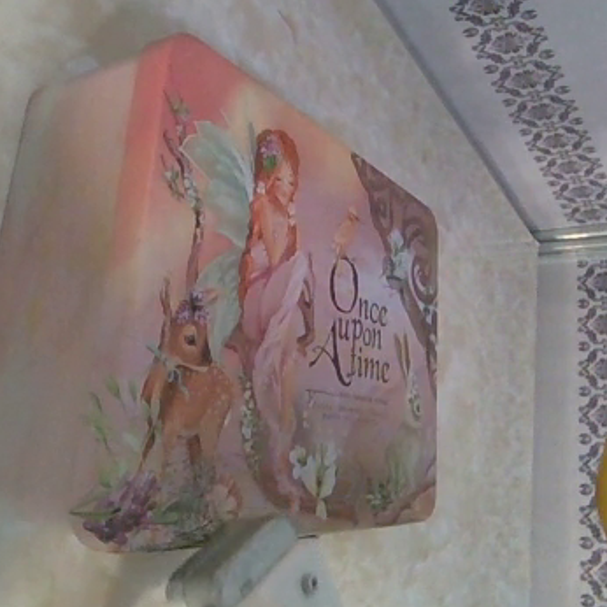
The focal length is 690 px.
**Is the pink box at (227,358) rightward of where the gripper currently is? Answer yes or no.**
No.

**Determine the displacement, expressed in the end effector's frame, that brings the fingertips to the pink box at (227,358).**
0.7 in to the left, then 3.5 in down, then 5.2 in forward.

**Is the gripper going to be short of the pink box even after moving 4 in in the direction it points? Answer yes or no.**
Yes.

